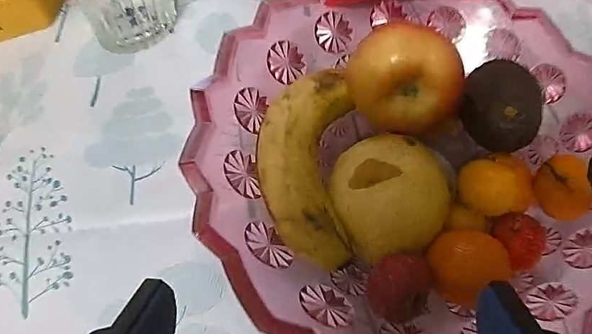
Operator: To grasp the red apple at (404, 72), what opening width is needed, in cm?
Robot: My estimate is 6.3 centimeters.
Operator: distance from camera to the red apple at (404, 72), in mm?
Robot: Looks like 220 millimeters.
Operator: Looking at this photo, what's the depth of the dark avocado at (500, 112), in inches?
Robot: 8.9 inches or so.
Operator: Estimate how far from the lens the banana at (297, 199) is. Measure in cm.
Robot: The camera is 21.6 centimeters from the banana at (297, 199).
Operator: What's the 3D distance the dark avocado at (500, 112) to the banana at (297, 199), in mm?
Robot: Close to 119 millimeters.
